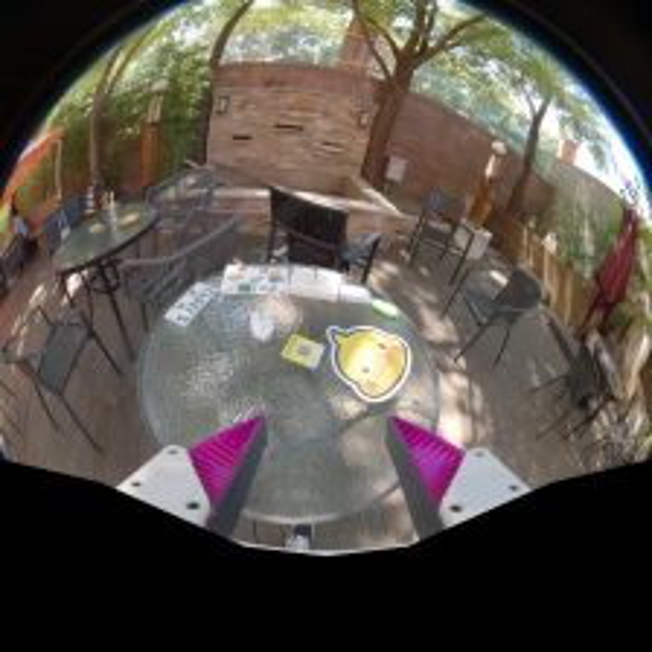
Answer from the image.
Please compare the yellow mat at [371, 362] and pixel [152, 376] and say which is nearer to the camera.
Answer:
Pixel [152, 376], by the look of it.
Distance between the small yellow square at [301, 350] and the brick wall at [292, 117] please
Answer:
About 401 cm.
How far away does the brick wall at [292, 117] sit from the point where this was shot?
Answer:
The brick wall at [292, 117] sits about 291 cm away.
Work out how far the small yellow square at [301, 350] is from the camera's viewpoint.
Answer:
Estimated at 63 cm.
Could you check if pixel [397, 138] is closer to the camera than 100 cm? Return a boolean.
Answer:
False
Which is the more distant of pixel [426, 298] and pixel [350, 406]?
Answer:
Pixel [426, 298].
